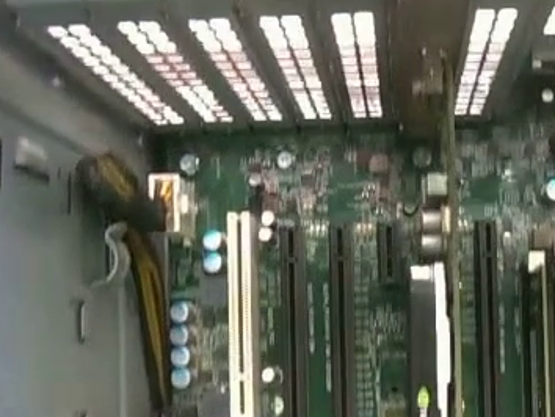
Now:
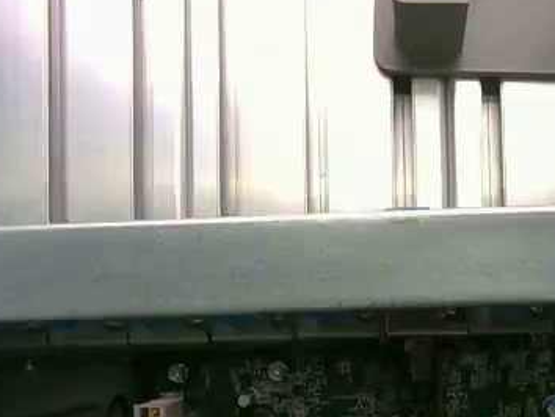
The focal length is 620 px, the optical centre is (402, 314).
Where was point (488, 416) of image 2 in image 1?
[489, 203]
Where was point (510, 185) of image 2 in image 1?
out of view
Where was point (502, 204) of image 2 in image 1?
hidden
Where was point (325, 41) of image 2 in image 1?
out of view
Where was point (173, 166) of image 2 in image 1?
out of view
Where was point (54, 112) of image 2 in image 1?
out of view
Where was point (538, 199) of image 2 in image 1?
hidden
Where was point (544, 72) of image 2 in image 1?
out of view
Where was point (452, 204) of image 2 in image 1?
hidden
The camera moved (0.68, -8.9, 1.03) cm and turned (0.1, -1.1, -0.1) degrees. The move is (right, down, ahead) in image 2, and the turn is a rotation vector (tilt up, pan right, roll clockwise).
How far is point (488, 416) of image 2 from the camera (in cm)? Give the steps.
In image 1: (489, 203)
Lens distortion: small
Corrected for the turn = (489, 203) rotated by (-0.1, 1.1, 0.1) degrees = (501, 204)
Disparity in y = 204 - 416 = -212 px
Pixels from centre = 204 - 314 = -110 px
Depth = (focal length * move down - pixels from centre * move ahead) / disparity = (620 * (-8.9) - (-110) * 1.03) / (-212) = (-5518 - (-113.3)) / (-212) = -5404.7 / (-212) = 25.5 cm
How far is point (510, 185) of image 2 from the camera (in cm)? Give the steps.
In image 1: out of view, so can't triangulate
Depth ~ 27.4 cm
